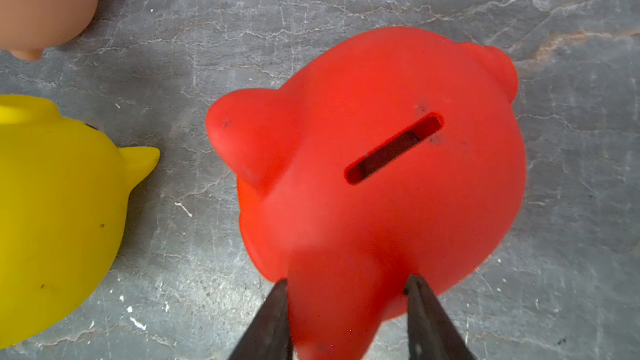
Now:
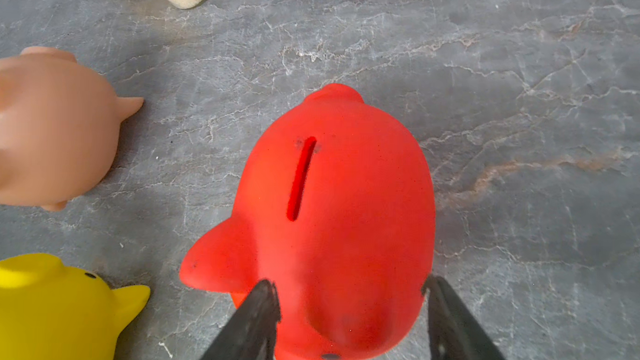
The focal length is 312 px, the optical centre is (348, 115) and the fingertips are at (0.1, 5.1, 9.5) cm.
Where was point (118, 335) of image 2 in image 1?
[130, 192]
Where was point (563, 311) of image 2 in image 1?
[613, 175]
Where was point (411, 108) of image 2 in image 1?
out of view
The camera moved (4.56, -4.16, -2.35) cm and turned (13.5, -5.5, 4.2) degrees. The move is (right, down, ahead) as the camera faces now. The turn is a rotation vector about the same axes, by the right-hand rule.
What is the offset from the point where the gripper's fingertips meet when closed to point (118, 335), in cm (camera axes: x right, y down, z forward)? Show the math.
In image 1: (130, 192)
Lens distortion: small, but non-square pixels can throw off triangulation
Depth ≈ 21.7 cm
Right of the camera ≈ -16.1 cm
Down from the camera ≈ 14.3 cm
From the fingertips = (right, down, depth) - fingertips = (-16.1, 14.3, 21.7) - (0.1, 5.1, 9.5) = (-16.2, 9.2, 12.2) cm
Between the fingers? no
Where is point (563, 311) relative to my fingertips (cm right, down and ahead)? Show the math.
In image 1: (613, 175)
Lens distortion: small
Without the rotation = (613, 175) rotated by (-13.5, 5.5, -4.2) degrees = (700, 242)
Shift in x = 700 - 563 = 137 px
Pixels from centre = 700 - 348 = 352 px
Depth = (focal length × move right - pixels from centre × move ahead) / shift = (312 × 4.56 - 352 × (-2.35)) / 137 = (1422.72 - (-827.2)) / 137 = 2249.92 / 137 = 16.4 cm
Right of the camera ≈ 11.4 cm
Down from the camera ≈ 9.6 cm
From the fingertips = (right, down, depth) - fingertips = (11.4, 9.6, 16.4) - (0.1, 5.1, 9.5) = (11.3, 4.5, 6.9) cm
Between the fingers? no
